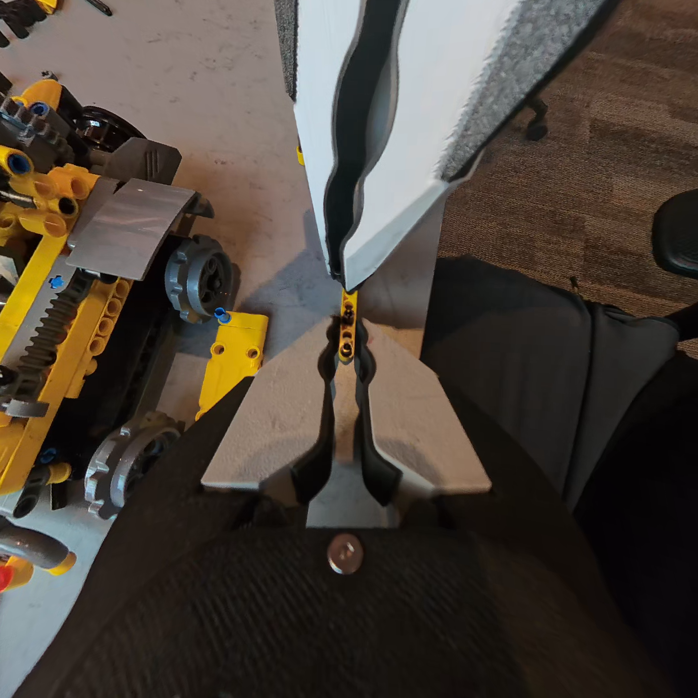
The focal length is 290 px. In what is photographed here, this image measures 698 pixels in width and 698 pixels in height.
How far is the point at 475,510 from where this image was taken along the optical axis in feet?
0.20

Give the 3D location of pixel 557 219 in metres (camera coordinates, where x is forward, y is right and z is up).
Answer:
(0.982, 0.701, 0.434)

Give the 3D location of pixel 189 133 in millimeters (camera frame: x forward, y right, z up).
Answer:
(178, -97, 131)

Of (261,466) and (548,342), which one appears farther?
(548,342)

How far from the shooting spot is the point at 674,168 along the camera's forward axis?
104.5 centimetres

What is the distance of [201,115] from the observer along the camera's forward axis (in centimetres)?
18.2

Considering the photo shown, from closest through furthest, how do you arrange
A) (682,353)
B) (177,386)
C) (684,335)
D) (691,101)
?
(177,386), (682,353), (684,335), (691,101)

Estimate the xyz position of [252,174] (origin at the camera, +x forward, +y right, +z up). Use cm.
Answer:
(17.4, -5.7, 10.4)

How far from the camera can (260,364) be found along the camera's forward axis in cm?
14.4

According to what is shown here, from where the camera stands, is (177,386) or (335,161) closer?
(335,161)

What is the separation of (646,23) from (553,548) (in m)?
2.16

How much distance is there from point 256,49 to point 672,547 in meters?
0.39

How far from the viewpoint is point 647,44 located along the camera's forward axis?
3.879 feet

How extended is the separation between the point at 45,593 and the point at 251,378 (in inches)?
5.26

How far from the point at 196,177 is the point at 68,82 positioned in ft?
0.36

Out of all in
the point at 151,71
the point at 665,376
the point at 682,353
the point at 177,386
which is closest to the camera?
the point at 177,386

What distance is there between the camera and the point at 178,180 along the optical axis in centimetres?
17.1

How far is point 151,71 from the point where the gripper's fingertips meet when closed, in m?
0.21

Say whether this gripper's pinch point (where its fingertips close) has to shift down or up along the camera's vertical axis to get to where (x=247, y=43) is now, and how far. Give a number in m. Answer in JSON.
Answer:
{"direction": "up", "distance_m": 0.191}

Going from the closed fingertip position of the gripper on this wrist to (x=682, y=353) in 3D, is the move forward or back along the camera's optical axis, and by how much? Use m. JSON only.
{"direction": "forward", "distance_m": 0.097}

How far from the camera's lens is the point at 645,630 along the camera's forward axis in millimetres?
156

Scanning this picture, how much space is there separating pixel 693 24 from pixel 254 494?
2.33m

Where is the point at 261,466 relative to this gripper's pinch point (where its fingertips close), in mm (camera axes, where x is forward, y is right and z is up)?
(-84, -20, -42)

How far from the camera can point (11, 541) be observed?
9.8cm

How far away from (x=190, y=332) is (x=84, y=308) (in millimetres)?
48

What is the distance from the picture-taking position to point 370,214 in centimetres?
9.9

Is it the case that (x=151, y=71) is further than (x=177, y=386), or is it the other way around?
(x=151, y=71)
